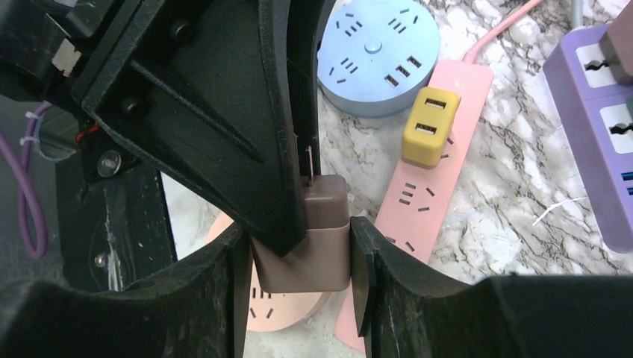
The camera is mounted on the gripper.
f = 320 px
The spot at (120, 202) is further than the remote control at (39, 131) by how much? not in the image
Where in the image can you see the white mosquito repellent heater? not visible
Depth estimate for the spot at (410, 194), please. about 235 mm
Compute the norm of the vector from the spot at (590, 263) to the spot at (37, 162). about 546 mm
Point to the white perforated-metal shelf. no white perforated-metal shelf visible
